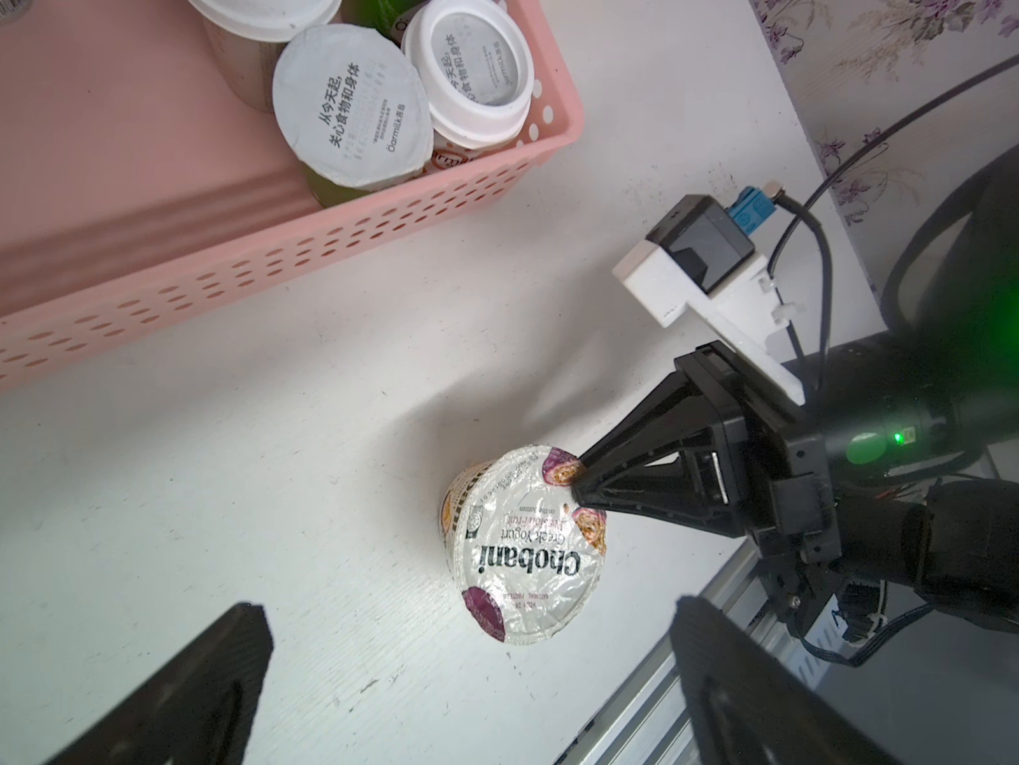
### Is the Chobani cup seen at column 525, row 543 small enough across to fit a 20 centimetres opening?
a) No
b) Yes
b) Yes

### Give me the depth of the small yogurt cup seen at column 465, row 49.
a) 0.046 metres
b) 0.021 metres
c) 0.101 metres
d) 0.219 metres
d) 0.219 metres

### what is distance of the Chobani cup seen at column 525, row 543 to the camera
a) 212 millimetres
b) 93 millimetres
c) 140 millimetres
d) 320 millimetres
a) 212 millimetres

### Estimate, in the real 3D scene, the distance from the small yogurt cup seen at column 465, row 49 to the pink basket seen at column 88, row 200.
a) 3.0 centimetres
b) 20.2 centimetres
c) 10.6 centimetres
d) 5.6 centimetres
b) 20.2 centimetres

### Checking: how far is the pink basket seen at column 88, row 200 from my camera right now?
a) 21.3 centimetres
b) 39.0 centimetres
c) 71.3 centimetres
a) 21.3 centimetres

